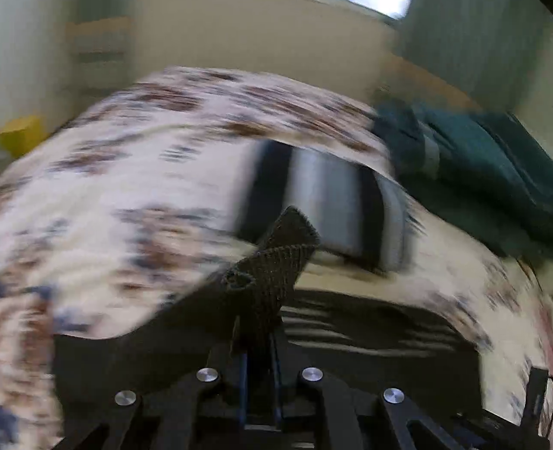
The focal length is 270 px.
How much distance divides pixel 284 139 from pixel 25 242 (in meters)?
0.61

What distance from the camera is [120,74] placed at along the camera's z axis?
109.6cm

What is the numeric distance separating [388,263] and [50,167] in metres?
0.70

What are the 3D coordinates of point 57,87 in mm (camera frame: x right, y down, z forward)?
(-1182, -823, 941)

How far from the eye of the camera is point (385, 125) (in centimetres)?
77.0

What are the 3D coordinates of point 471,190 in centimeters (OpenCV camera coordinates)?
(51.6, -10.4, 55.4)

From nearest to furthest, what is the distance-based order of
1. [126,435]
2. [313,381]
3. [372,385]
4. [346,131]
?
[126,435]
[313,381]
[372,385]
[346,131]

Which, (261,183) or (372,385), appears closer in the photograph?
(372,385)

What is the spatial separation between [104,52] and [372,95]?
51.68 inches

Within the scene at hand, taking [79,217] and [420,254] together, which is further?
[420,254]

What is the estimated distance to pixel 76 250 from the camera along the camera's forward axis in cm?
31.0

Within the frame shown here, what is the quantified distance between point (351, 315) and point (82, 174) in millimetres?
549

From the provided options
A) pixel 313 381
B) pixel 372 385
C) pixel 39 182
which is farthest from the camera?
pixel 39 182

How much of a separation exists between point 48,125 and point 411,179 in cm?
170.6

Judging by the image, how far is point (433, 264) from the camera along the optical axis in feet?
1.60

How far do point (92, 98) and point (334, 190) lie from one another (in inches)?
56.22

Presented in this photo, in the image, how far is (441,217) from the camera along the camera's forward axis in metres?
0.60

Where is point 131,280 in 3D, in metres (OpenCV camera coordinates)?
(-0.189, 0.069, 0.304)

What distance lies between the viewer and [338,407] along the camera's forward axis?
0.201 ft

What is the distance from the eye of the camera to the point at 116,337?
24.4 cm

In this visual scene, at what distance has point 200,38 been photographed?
37.99 inches

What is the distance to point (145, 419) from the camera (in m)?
0.05

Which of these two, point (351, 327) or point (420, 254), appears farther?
point (420, 254)
